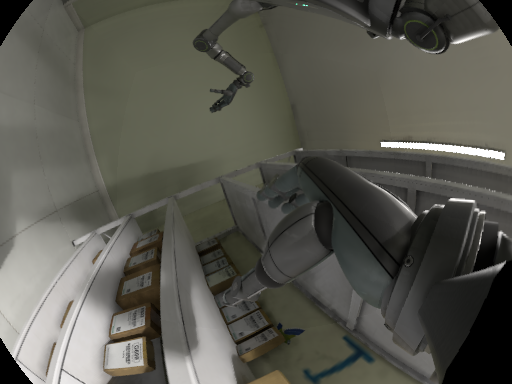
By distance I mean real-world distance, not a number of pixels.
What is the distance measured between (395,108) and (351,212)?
165.2 centimetres

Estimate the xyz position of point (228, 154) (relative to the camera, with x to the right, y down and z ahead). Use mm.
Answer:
(-315, -429, 1984)

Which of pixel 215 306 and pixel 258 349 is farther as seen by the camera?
pixel 215 306

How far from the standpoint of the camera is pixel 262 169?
1263 millimetres

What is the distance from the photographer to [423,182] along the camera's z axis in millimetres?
334

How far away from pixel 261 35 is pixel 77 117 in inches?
100.71

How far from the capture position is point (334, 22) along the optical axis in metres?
1.037

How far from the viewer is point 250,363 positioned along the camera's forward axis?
0.371 m

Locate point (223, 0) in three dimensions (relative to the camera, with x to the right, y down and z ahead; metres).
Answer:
(-0.473, -2.786, 1.456)

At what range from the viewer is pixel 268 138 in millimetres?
2167

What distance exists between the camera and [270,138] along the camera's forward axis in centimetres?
217.9

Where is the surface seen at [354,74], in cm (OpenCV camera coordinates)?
(92.4, -110.2, 122.7)

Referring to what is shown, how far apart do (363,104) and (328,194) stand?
69.51 inches

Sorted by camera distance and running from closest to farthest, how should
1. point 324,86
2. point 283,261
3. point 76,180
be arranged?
point 283,261, point 76,180, point 324,86

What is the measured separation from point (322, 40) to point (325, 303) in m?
2.167

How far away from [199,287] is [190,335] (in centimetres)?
31.8

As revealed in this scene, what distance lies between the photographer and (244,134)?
2.023m

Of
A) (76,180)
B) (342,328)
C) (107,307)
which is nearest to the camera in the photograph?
(107,307)

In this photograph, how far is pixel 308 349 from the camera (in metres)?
0.376

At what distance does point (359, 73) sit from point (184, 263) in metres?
1.879

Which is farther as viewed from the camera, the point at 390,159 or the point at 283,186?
the point at 390,159

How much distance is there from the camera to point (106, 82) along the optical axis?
3.893ft

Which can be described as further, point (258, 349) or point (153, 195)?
point (153, 195)
